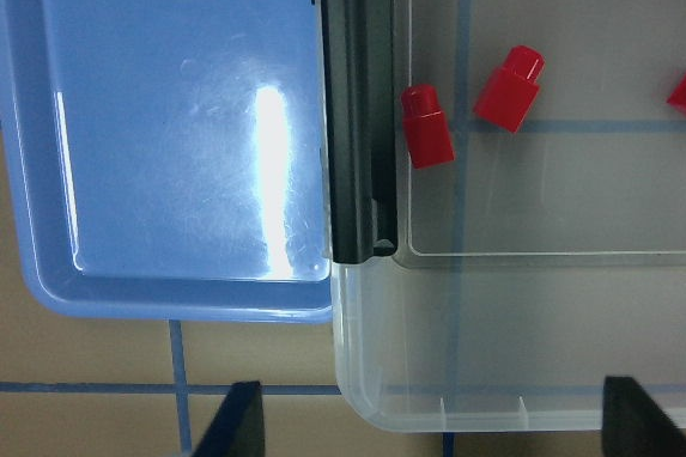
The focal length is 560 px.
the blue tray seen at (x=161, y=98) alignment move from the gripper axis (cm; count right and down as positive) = (-18.8, -9.8)
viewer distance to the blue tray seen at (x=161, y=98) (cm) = 42.6
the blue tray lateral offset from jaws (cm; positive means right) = -18.8
